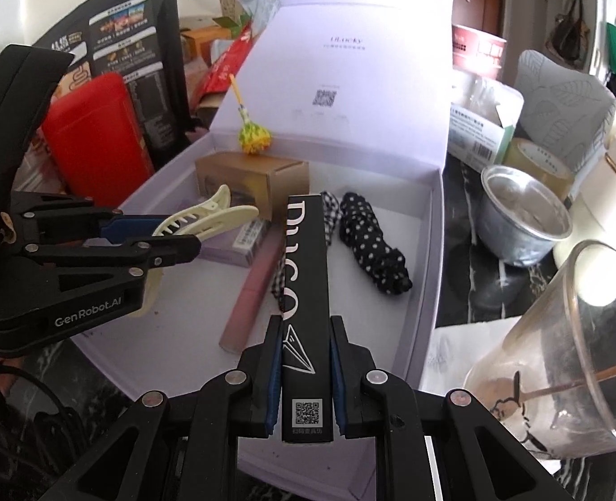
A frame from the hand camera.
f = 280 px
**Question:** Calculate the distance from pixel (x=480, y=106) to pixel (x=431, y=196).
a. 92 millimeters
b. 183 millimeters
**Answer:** b

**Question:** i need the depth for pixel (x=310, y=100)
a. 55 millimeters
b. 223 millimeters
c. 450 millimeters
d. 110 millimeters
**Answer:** b

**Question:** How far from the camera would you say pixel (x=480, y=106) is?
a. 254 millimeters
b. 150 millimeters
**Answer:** a

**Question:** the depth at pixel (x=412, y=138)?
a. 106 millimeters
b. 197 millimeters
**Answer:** b

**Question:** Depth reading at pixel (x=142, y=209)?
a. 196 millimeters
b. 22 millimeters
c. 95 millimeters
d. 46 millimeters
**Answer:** a

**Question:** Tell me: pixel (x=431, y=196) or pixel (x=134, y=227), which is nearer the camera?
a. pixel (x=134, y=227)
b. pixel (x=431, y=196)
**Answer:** a

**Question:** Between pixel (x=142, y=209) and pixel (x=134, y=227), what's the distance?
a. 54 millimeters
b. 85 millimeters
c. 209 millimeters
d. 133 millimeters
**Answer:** a

